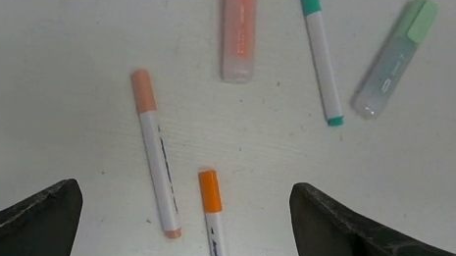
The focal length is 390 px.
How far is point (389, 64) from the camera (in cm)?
31.6
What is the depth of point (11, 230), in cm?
9.7
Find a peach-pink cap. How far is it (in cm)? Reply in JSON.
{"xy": [140, 78], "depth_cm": 27.6}
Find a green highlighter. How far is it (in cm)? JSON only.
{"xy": [413, 27], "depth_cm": 31.9}
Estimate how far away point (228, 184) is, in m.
0.29
